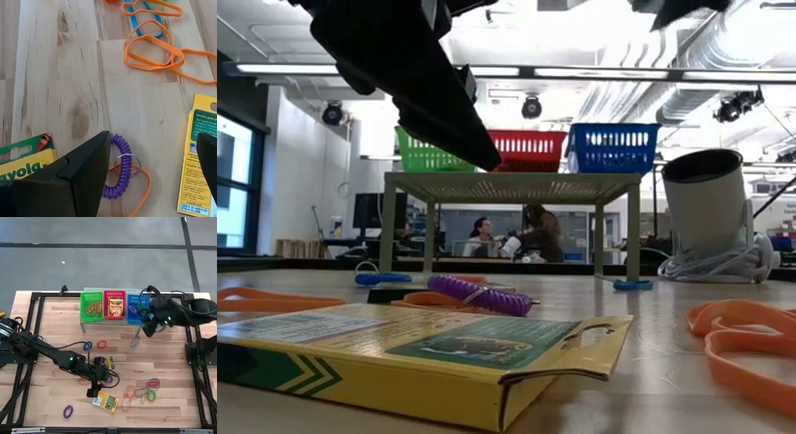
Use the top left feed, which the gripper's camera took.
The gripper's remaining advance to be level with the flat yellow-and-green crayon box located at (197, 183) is 4.7 centimetres.
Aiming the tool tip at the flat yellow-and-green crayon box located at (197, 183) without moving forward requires 4.5 centimetres right and 6.7 centimetres down.
